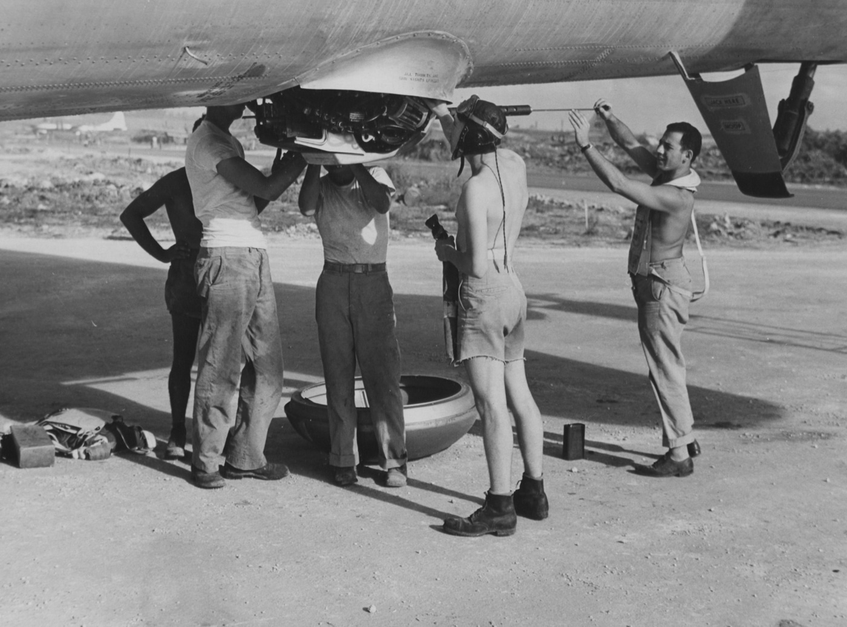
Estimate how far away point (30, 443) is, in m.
6.180
